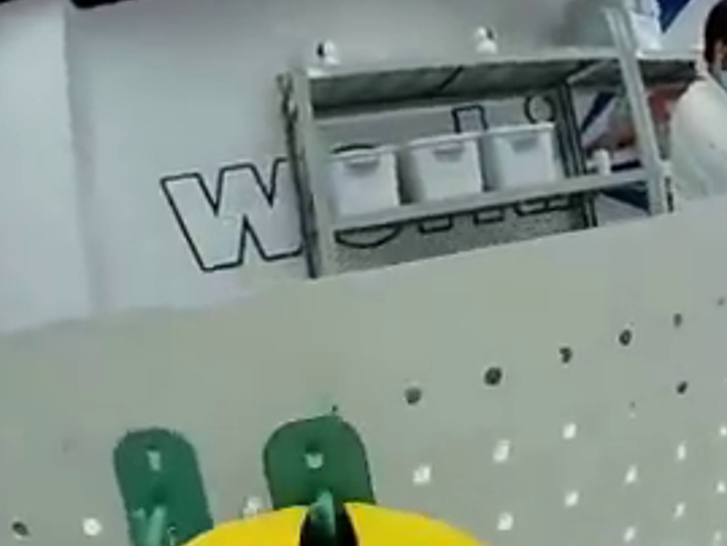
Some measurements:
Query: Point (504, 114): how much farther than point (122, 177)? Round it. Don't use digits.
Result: Thirty-eight centimetres
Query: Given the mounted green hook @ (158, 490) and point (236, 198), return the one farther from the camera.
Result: Point (236, 198)
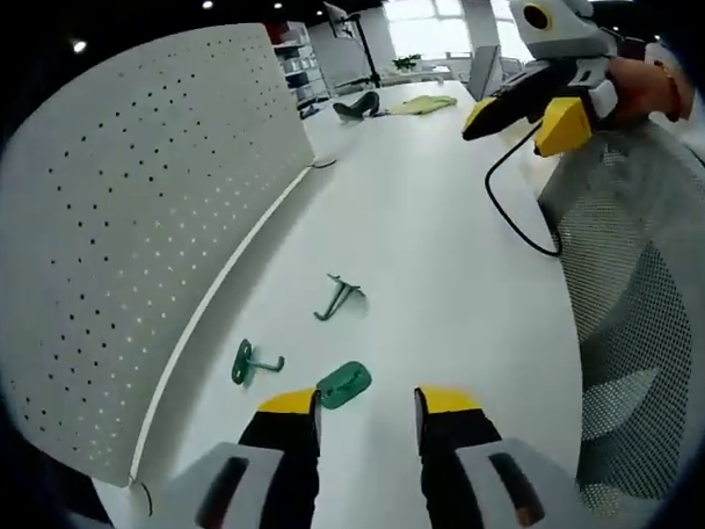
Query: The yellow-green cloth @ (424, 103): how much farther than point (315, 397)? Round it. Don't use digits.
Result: Sixty-one centimetres
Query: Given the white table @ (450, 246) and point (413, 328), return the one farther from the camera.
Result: The white table @ (450, 246)
